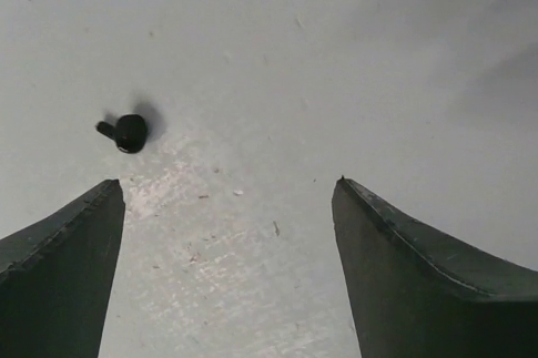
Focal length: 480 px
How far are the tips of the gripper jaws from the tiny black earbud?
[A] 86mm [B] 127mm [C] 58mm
A
